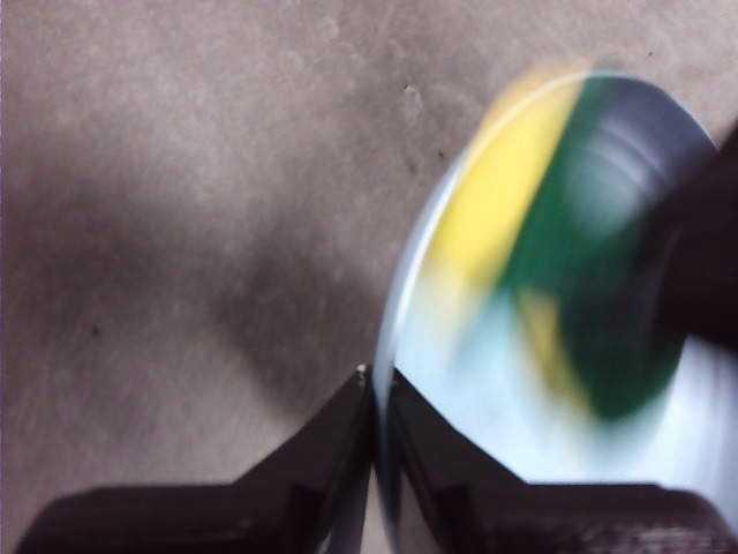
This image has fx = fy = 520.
[request] Which one is more distant from the lens: the cloth located at 554,231 or the spot at pixel 253,420?
[reply] Probably the spot at pixel 253,420.
[request] Please report the distance between the lens and the spot at pixel 660,447. I need it in cm. Roughly is fine.
[reply] 18 centimetres.
[request] Which is further into the scene, the spot at pixel 216,396 or the spot at pixel 319,267?
[reply] The spot at pixel 319,267 is more distant.
